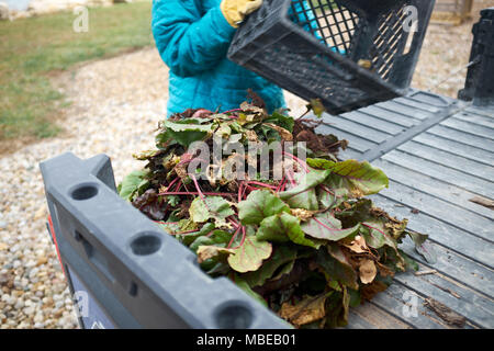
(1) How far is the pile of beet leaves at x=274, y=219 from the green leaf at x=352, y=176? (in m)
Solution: 0.24m
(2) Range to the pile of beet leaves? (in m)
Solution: 1.15m
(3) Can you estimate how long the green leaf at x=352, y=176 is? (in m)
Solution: 0.17m
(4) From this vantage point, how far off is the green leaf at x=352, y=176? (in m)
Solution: 1.31m
